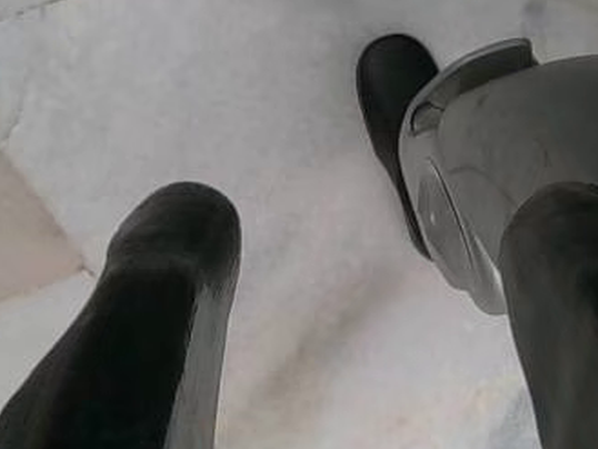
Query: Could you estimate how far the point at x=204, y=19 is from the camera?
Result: I'd estimate 57.4 cm.
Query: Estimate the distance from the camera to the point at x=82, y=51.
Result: Estimated at 58.5 cm.
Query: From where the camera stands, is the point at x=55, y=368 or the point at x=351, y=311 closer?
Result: The point at x=55, y=368.
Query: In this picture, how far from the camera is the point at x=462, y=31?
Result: About 56.8 cm.
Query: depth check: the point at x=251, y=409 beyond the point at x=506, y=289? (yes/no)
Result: Yes
